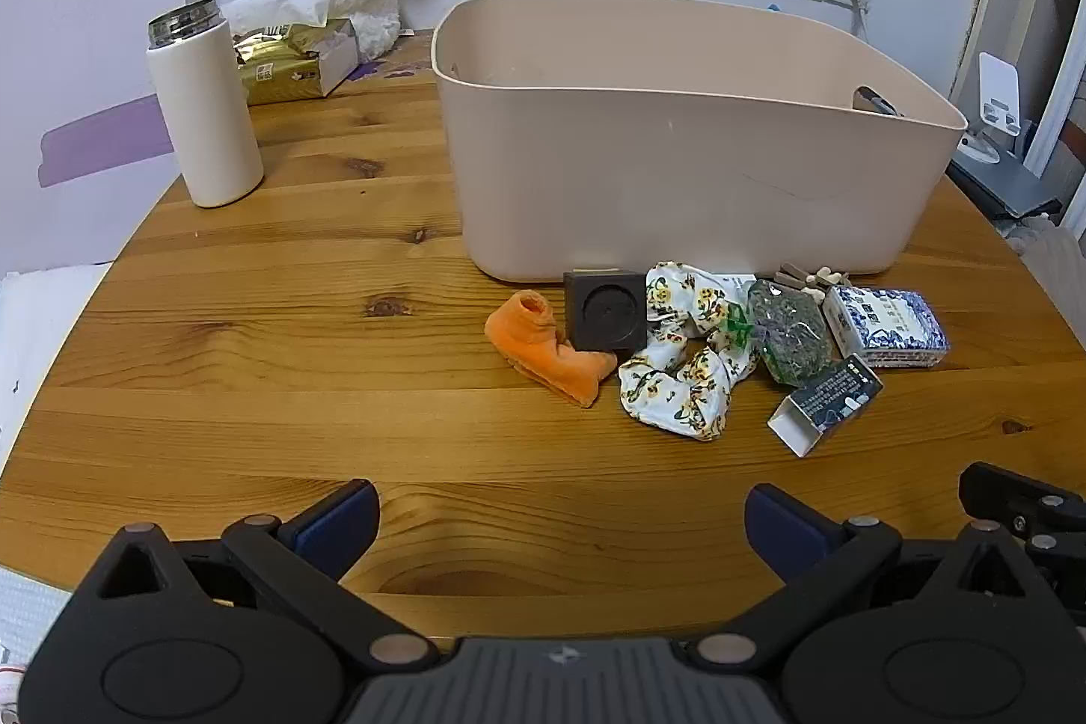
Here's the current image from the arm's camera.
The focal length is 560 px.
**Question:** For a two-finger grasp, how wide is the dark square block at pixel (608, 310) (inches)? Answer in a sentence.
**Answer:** A gripper closing on the dark square block at pixel (608, 310) needs an opening of about 1.4 in.

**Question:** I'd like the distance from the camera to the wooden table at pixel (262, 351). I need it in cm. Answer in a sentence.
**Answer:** The camera sees the wooden table at pixel (262, 351) at a depth of 26.1 cm.

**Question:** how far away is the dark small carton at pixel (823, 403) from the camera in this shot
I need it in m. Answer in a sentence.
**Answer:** The dark small carton at pixel (823, 403) lies at roughly 0.221 m from the camera.

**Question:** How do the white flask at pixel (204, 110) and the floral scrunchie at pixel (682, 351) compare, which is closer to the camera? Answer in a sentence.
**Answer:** Of the white flask at pixel (204, 110) and the floral scrunchie at pixel (682, 351), the shallower in depth is the floral scrunchie.

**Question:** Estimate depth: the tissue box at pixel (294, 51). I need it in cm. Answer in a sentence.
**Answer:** Seen from the camera, the tissue box at pixel (294, 51) lies at a depth of 46.1 cm.

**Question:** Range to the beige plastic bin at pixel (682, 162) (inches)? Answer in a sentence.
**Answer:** Measured from the camera, the beige plastic bin at pixel (682, 162) is 9.1 in away.

